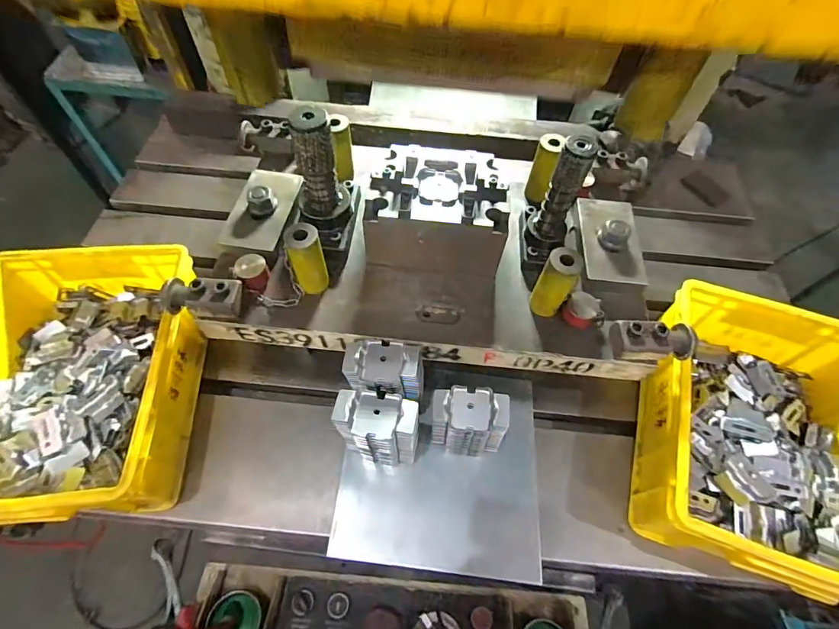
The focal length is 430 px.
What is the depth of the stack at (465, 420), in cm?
56.0
